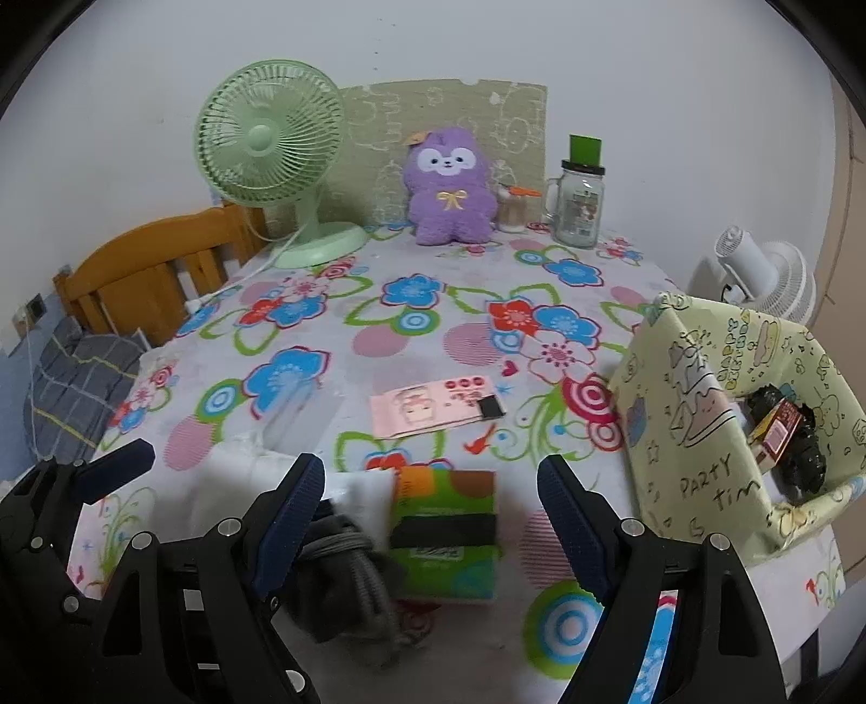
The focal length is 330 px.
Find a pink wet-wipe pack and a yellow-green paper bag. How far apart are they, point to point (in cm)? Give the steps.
Pink wet-wipe pack: at (428, 406), depth ≈ 23.1 cm
Yellow-green paper bag: at (696, 355), depth ≈ 12.2 cm
Offset in the image plane ≈ 13.3 cm
Depth offset = 23.1 - 12.2 = 10.9 cm
Total distance = √(offset in the image plane² + depth offset²) = √(13.3² + 10.9²) = 17.2 cm
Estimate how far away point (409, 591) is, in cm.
12.8
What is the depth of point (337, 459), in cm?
21.2
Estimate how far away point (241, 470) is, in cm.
15.8
